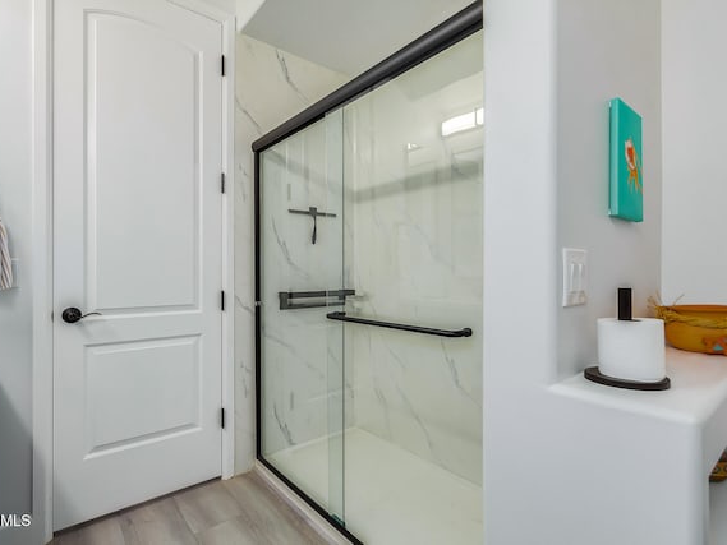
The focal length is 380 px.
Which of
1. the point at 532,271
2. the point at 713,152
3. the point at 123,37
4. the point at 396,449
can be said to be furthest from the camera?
the point at 396,449

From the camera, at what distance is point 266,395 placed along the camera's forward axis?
2241mm

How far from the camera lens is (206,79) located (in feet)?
6.71

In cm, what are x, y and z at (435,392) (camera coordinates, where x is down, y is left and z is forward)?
(66, -39, 213)

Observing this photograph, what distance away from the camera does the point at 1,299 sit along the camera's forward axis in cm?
150

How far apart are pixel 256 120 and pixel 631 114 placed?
1845mm

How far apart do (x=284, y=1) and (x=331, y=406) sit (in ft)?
6.84

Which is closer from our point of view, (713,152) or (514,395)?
(514,395)

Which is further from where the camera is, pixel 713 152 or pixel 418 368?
pixel 418 368

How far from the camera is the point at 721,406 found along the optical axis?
2.68 feet

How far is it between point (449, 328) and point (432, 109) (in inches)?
45.1

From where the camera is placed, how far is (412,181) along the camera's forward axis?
2.16 metres

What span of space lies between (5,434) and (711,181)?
2944mm

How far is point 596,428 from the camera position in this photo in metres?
0.82

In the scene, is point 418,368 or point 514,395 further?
point 418,368

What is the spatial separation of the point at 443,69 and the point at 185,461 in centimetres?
242

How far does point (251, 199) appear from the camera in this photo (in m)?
2.23

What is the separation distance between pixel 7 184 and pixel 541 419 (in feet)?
6.87

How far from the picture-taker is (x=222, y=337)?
2121 mm

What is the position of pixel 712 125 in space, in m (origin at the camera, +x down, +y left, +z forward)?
(-0.54, -1.29, 1.47)

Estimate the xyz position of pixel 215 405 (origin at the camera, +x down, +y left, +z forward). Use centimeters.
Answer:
(74, 82, 209)

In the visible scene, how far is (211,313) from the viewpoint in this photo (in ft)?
6.82

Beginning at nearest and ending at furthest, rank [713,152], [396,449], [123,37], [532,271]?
[532,271]
[713,152]
[123,37]
[396,449]
